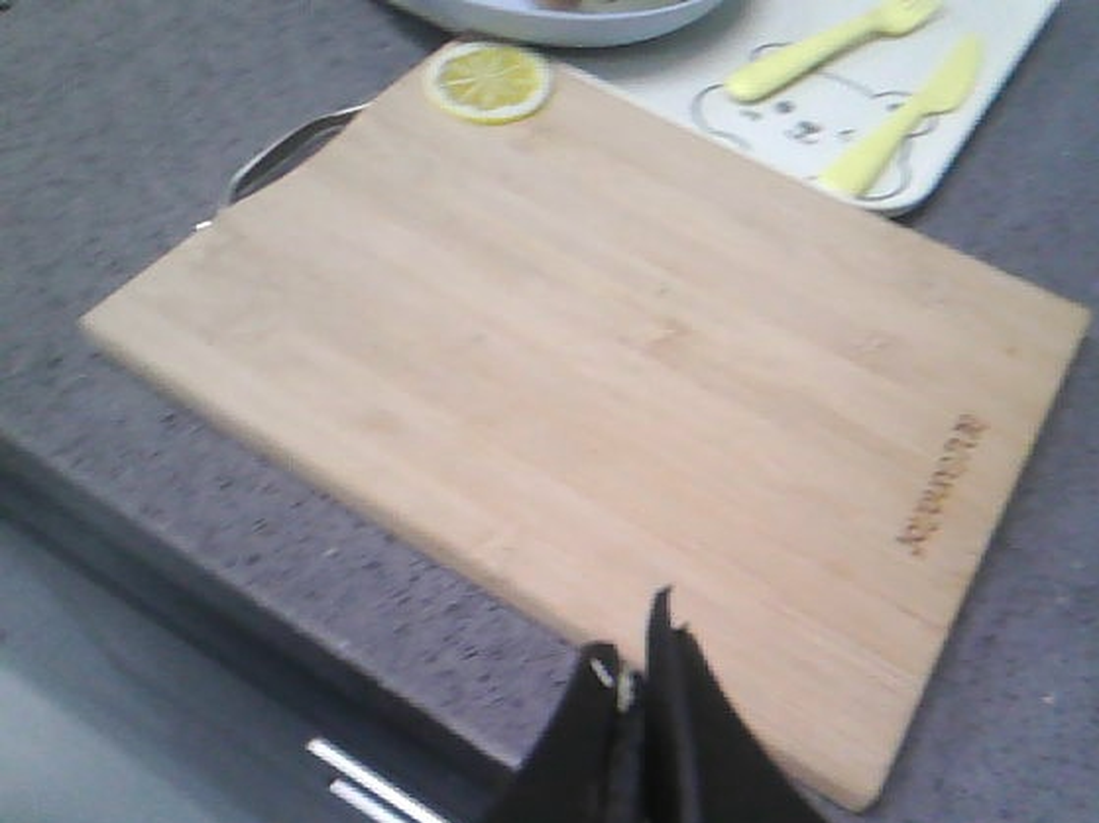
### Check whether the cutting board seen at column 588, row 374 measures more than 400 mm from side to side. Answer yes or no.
No.

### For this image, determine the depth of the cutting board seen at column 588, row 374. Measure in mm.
Around 370 mm.

